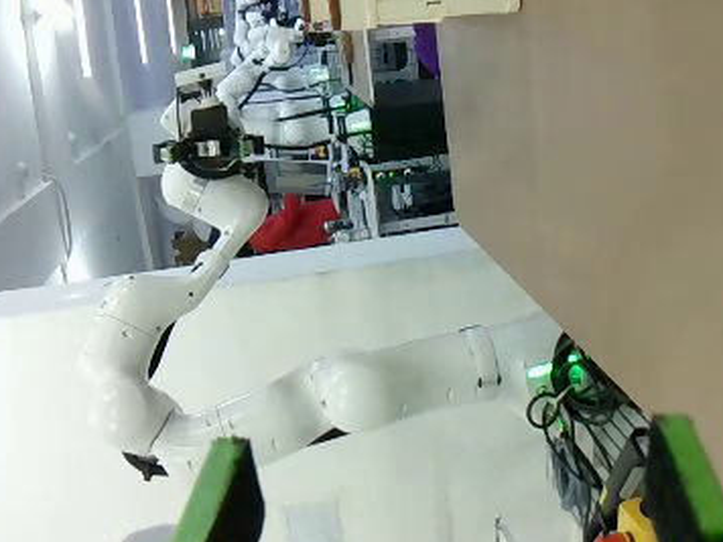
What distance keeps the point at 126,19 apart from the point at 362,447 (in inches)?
160.94

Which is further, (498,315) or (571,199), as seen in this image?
(498,315)

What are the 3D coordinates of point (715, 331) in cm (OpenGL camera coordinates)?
(23.1, -4.3, -44.6)

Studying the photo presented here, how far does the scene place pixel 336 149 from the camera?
2.891 m

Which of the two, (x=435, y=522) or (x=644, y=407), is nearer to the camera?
(x=644, y=407)

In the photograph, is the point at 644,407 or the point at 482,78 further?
the point at 482,78

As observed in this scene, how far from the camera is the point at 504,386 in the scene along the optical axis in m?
1.014

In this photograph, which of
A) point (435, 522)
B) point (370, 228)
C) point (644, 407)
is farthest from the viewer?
point (370, 228)

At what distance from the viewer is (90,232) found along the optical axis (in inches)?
159.45

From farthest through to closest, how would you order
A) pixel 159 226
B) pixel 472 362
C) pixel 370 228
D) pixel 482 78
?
pixel 159 226
pixel 370 228
pixel 472 362
pixel 482 78

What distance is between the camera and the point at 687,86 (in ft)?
1.416

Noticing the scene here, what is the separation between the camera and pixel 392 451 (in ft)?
6.423

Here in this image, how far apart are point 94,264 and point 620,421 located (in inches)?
147.13

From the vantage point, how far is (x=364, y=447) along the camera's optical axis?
1947 mm

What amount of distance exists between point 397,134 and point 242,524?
9.099ft

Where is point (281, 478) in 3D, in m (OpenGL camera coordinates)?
(-0.221, -0.565, -1.956)

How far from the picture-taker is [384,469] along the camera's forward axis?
1973mm

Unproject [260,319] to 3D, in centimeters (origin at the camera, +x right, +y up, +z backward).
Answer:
(-25.0, -12.2, -182.1)

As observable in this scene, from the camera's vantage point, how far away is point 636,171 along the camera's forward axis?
52.7cm

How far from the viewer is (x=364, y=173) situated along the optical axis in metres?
2.685

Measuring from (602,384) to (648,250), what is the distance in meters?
0.425

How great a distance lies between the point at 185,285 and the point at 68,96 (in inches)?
124.20

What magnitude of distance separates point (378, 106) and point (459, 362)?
189.5 cm
